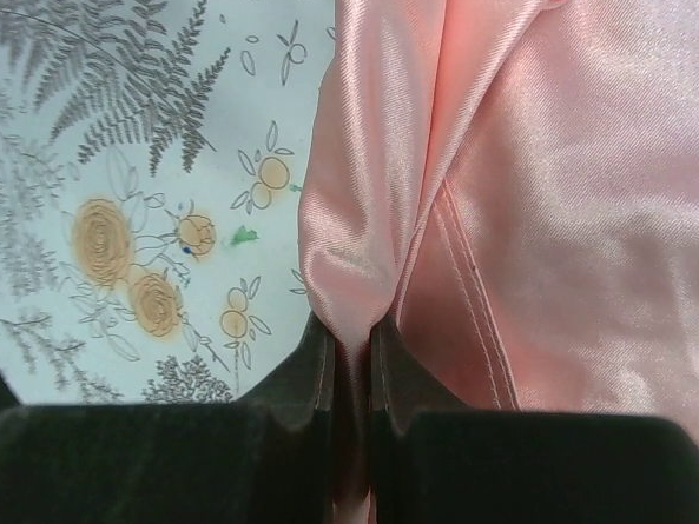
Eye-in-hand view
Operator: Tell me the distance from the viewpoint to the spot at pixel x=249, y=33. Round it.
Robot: approximately 17 cm
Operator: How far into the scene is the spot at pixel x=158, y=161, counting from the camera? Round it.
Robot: approximately 19 cm
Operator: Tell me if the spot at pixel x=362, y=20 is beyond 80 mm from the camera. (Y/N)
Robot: Y
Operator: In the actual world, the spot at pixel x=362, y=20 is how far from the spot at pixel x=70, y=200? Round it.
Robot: approximately 17 cm
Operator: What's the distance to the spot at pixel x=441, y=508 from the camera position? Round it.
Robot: approximately 3 cm
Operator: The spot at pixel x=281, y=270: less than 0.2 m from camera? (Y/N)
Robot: Y
